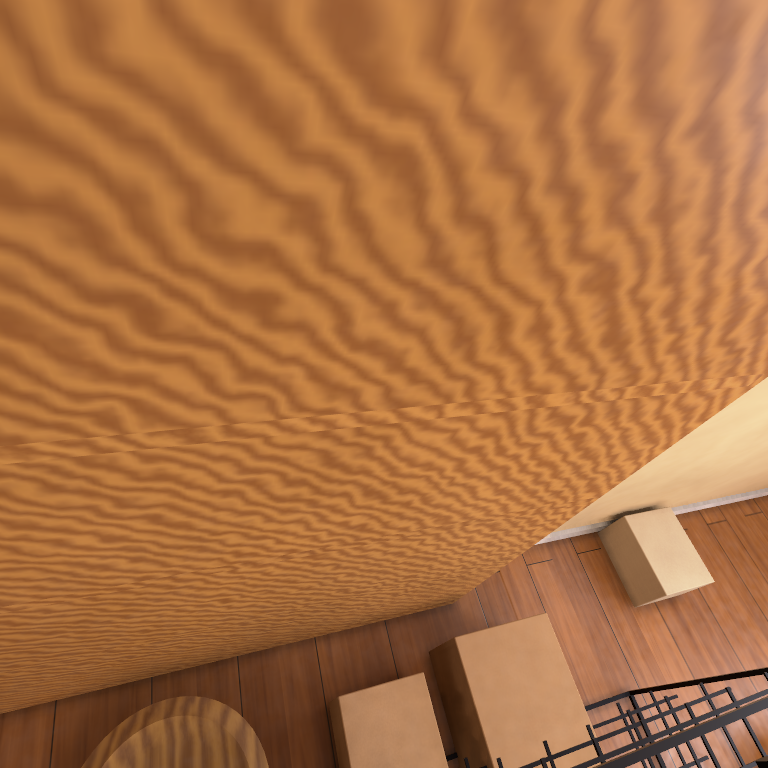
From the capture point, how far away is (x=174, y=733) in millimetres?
1427

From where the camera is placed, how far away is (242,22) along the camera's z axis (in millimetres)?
245

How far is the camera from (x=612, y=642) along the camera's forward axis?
83.04 inches

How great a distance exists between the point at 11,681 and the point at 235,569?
2.619ft

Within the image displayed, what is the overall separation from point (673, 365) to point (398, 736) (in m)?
1.464

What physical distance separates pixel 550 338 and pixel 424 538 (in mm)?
692

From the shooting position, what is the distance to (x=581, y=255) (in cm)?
45.4

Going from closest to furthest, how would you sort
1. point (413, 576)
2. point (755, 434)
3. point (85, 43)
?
point (85, 43), point (413, 576), point (755, 434)

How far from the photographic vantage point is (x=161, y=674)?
1.686 metres

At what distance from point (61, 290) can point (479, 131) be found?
0.306m

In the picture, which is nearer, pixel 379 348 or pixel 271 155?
pixel 271 155

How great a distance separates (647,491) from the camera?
2.080 metres

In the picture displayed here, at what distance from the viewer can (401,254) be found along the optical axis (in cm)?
39.7

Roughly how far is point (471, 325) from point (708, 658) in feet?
8.128

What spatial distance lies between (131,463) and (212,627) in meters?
0.951

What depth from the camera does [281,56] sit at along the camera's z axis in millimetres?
261

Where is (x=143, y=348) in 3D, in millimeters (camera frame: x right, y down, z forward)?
(-200, -29, 410)

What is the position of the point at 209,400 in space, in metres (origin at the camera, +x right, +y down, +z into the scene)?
(-0.173, 0.016, 0.491)

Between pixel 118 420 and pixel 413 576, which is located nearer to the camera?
pixel 118 420

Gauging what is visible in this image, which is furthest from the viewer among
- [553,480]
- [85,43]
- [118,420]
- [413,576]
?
[413,576]

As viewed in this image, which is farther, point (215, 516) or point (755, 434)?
point (755, 434)

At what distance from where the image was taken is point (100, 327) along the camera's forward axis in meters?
0.381

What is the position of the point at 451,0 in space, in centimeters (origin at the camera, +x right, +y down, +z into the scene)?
(3.6, -20.2, 26.0)
